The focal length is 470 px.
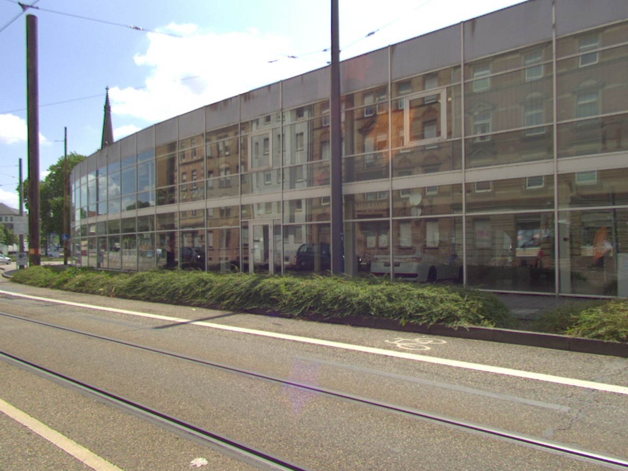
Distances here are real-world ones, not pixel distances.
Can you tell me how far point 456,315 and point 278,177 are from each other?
33.3 feet

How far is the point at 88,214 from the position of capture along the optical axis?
29352 mm

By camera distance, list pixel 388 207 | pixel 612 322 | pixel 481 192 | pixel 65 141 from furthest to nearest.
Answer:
pixel 65 141
pixel 388 207
pixel 481 192
pixel 612 322

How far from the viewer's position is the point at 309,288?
32.0 feet

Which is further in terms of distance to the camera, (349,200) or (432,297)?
(349,200)

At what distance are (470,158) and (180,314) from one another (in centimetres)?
828

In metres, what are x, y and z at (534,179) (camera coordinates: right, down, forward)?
(5.57, -1.39, 12.17)

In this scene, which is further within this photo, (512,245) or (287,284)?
(512,245)

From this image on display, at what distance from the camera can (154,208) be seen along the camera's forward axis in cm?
2189

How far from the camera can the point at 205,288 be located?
38.6 feet

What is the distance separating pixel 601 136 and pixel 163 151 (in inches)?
725

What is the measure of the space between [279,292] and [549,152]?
7.18 m

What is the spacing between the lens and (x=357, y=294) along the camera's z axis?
896 centimetres

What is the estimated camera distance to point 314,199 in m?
16.6

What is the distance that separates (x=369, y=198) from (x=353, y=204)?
73 cm

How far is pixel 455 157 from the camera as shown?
41.7 feet

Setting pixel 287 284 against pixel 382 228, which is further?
pixel 382 228

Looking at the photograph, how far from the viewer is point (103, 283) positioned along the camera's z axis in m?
15.2

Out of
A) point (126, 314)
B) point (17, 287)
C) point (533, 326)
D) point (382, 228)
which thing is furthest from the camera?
point (382, 228)

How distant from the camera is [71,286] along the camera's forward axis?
16234mm

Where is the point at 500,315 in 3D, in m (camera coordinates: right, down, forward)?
(3.04, 1.27, 7.78)

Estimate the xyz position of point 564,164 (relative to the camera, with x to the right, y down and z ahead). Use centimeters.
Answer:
(577, -160, 1112)

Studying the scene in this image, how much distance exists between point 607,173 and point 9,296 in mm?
17142
